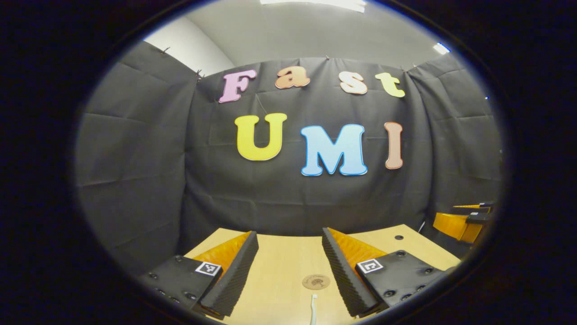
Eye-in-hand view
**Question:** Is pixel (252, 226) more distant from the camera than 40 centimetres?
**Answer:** yes

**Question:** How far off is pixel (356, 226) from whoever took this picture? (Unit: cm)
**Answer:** It's about 78.5 centimetres away.

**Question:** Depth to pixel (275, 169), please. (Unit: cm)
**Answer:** Pixel (275, 169) sits about 89.8 centimetres away.

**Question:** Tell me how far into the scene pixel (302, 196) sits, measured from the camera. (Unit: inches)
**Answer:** Its depth is about 34.0 inches.

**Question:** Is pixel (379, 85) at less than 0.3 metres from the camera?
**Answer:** no

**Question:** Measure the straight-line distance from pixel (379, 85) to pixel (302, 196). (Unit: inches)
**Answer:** About 44.3 inches.

